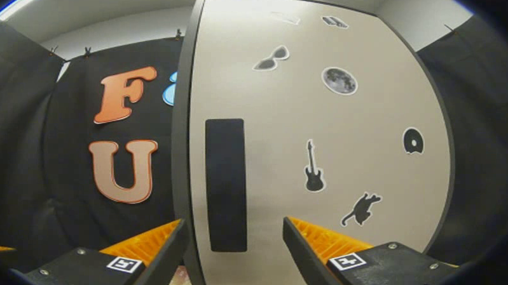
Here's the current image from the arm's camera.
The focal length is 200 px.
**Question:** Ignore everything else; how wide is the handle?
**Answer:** 3.3 cm

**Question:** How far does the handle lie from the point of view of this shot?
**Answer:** 16.6 cm

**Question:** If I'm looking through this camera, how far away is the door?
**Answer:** 18.4 cm

